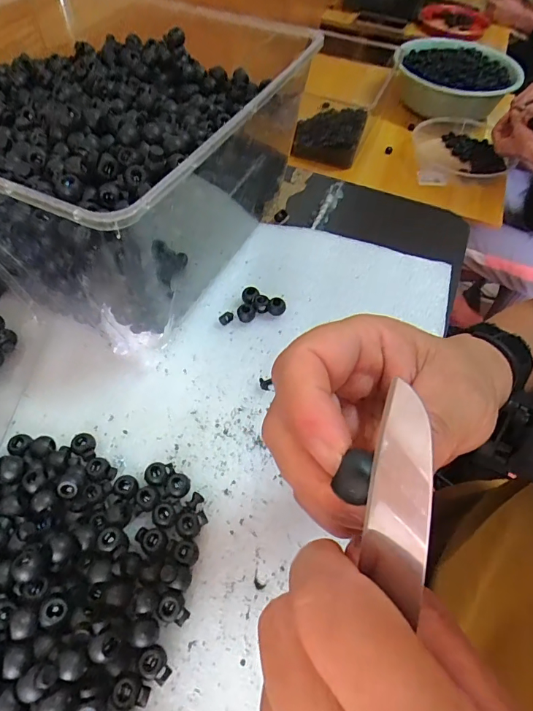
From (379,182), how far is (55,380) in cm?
94.1

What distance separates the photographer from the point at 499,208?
0.935 meters

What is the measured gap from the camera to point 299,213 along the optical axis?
47.0cm

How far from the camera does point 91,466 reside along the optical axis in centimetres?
28.3

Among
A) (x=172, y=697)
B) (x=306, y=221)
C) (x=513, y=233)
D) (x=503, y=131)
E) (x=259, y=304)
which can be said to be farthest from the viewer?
(x=513, y=233)

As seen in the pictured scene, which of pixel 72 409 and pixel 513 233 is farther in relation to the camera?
pixel 513 233

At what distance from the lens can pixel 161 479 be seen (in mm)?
281

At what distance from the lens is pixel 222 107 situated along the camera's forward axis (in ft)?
1.268

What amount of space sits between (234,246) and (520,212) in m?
0.786

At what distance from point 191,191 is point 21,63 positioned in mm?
194

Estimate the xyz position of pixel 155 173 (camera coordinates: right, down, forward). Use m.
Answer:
(-0.071, -0.118, 0.277)

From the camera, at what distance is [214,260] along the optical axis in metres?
0.406

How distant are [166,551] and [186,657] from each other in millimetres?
56

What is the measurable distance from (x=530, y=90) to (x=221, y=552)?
0.969 metres

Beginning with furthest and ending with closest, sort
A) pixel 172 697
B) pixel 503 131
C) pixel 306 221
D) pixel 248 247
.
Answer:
pixel 503 131 → pixel 306 221 → pixel 248 247 → pixel 172 697

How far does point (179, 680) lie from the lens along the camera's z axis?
0.758 ft

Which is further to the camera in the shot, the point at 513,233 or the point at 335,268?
the point at 513,233

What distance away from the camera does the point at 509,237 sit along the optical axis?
0.905 meters

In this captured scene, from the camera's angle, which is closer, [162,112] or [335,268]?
[162,112]

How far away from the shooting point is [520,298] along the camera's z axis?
1062mm

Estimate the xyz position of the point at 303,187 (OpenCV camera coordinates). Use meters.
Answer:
(0.042, -0.192, 0.492)

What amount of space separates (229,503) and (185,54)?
1.352 ft

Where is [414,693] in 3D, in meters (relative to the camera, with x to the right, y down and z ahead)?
(0.034, 0.077, 0.098)
